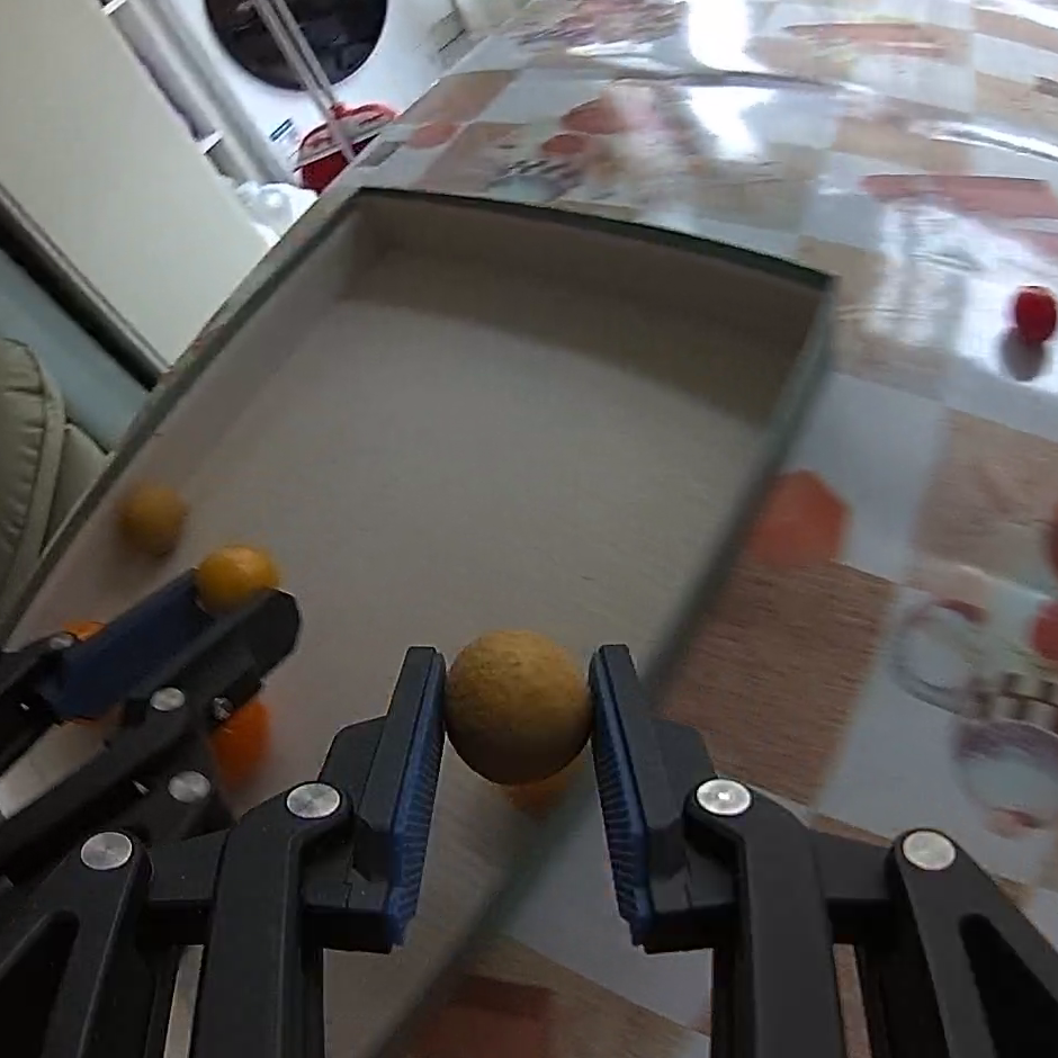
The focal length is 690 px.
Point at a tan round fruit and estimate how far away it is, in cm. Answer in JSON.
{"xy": [520, 702], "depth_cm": 10.9}
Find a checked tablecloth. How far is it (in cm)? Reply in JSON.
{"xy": [925, 100], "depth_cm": 25.6}
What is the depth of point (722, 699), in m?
0.165
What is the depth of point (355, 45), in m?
1.281
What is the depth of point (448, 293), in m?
0.271
